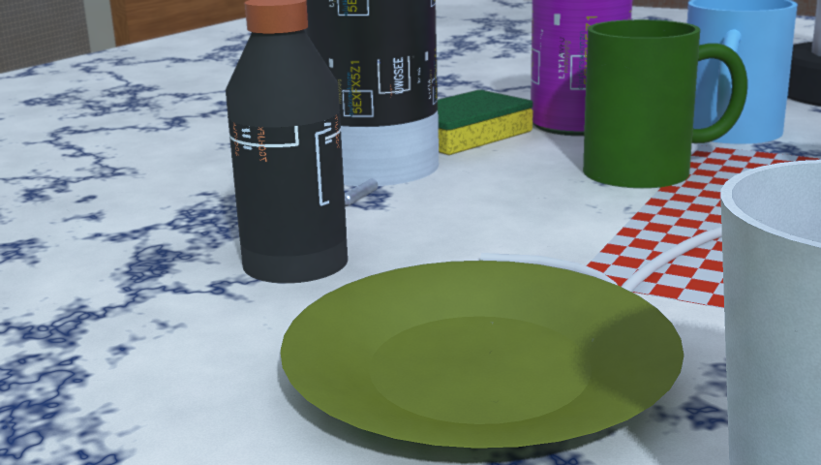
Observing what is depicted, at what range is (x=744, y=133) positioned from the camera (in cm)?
71.6

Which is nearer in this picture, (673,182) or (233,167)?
(233,167)

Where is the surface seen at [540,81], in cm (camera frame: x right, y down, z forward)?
(9.8, -11.3, 75.1)

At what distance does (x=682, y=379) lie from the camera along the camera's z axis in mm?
409

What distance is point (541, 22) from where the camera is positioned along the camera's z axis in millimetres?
735

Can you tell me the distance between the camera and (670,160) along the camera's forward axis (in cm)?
63.0

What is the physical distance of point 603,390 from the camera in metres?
0.385

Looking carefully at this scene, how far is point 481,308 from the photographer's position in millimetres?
463

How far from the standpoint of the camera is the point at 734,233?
0.888ft

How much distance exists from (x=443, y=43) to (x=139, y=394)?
0.781m

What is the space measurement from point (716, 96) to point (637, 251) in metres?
0.228

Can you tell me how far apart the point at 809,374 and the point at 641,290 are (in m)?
0.229

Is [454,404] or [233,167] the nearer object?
[454,404]

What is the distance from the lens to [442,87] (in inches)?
36.07

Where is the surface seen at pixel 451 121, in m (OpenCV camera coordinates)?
(0.029, -0.078, 0.706)

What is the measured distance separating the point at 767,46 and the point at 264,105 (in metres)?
0.391

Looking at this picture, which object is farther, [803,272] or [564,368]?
[564,368]
